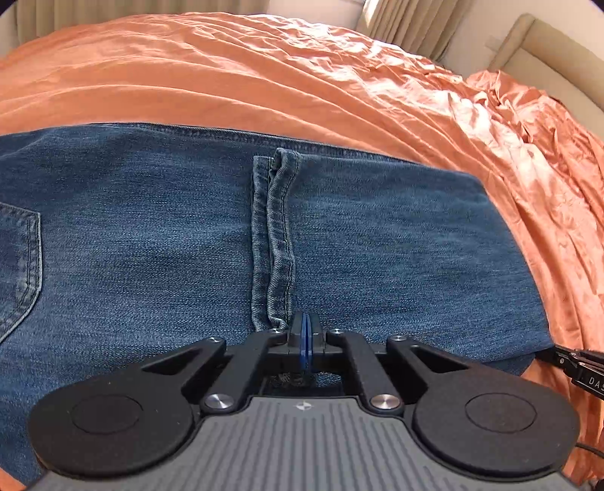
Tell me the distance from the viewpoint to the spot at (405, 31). 119.0 cm
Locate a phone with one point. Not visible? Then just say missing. missing
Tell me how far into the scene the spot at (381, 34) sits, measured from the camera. 119.2 cm
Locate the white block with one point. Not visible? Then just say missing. missing
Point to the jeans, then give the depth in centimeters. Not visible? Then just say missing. (151, 234), 15.5 cm
